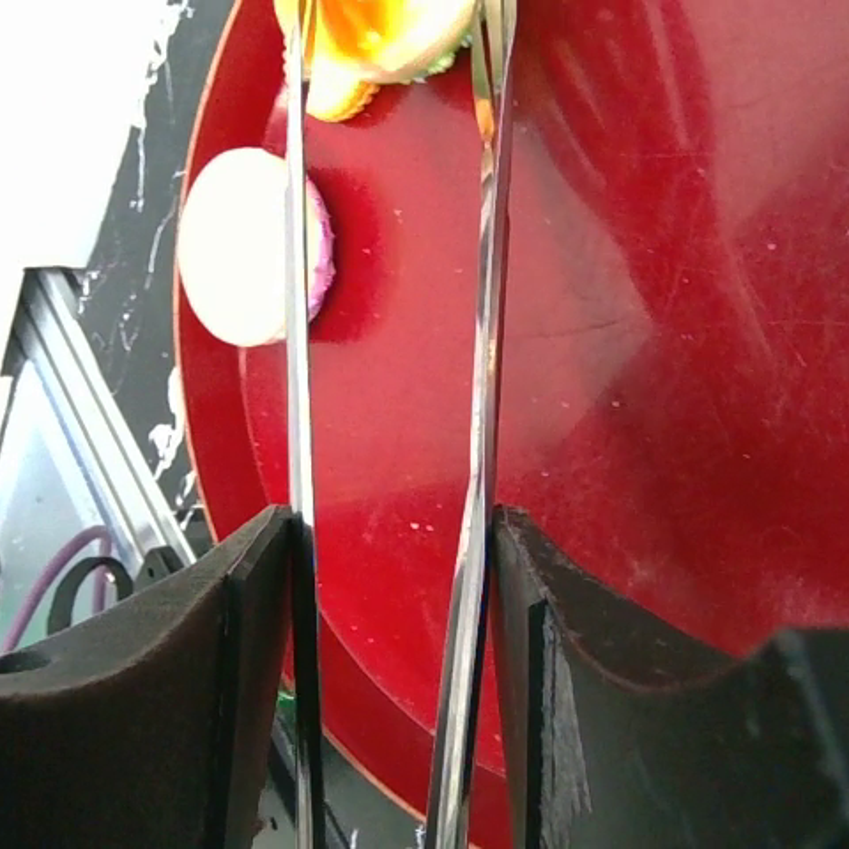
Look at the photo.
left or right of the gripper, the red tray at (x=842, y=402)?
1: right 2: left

1

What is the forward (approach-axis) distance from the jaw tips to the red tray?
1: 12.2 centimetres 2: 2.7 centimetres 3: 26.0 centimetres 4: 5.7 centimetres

2

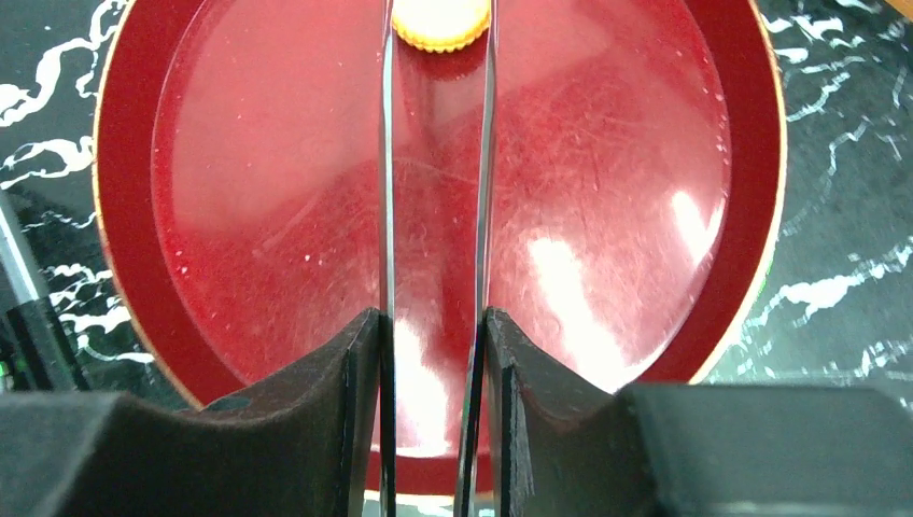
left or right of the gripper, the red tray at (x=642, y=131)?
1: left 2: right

2

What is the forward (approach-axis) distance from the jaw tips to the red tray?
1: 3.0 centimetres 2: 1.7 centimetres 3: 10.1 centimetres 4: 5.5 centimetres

3

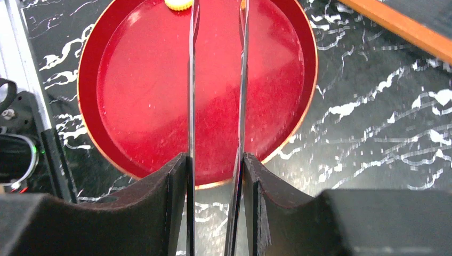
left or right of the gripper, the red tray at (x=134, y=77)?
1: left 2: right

1

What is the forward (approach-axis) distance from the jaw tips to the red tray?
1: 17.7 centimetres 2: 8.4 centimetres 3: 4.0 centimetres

1

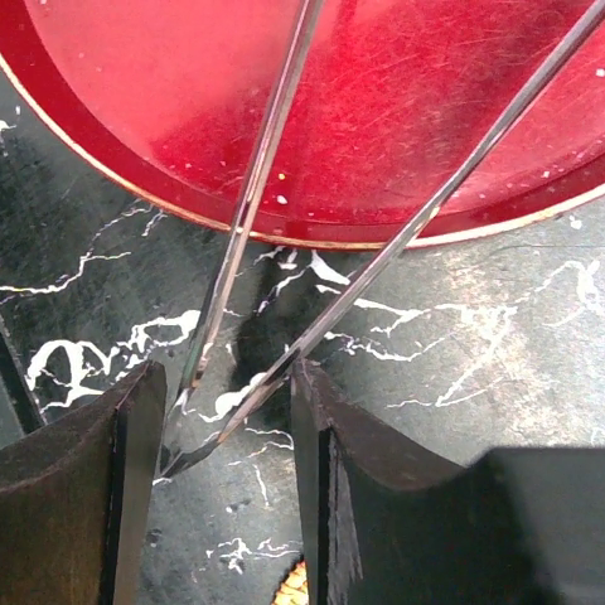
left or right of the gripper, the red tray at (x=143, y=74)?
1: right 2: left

2

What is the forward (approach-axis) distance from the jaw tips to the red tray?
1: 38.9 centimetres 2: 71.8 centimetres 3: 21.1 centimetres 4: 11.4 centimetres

4

